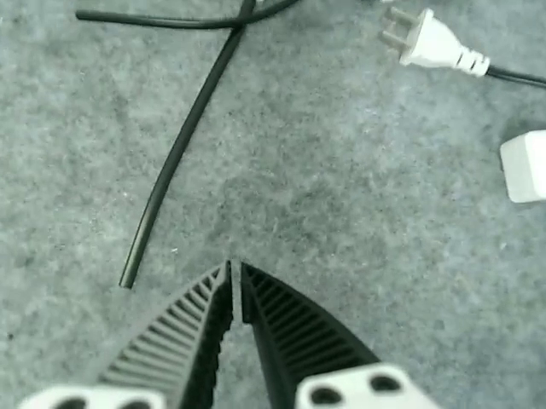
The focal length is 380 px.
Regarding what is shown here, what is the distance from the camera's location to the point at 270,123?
17.0 centimetres

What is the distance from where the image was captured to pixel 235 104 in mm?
169

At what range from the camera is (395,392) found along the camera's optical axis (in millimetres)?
71

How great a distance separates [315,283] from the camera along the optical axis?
165mm

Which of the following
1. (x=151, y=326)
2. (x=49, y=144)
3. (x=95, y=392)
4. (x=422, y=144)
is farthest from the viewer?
(x=422, y=144)

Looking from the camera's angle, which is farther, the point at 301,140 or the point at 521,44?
the point at 521,44

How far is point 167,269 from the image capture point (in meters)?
0.156

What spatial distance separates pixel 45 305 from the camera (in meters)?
0.149

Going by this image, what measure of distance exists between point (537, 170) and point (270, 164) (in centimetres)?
11.5

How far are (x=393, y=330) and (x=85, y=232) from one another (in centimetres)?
13.5

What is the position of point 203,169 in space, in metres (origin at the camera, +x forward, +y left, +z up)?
(0.163, 0.029, 0.015)

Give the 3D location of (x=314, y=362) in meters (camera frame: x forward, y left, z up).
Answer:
(0.082, -0.009, -0.033)

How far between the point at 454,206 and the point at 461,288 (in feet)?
0.122

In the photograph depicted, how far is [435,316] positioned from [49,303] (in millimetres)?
161

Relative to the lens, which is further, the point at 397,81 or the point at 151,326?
the point at 397,81

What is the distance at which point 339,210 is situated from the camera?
0.558ft

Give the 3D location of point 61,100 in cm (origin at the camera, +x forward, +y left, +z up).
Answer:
(15.8, 8.6, 4.3)

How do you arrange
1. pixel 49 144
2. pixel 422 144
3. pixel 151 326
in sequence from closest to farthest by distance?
pixel 151 326
pixel 49 144
pixel 422 144

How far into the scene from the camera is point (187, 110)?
165 millimetres

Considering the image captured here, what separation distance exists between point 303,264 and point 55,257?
9.9 centimetres

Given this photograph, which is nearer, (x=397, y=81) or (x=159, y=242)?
(x=159, y=242)

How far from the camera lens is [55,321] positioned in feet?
0.487

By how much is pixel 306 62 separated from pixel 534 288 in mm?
149
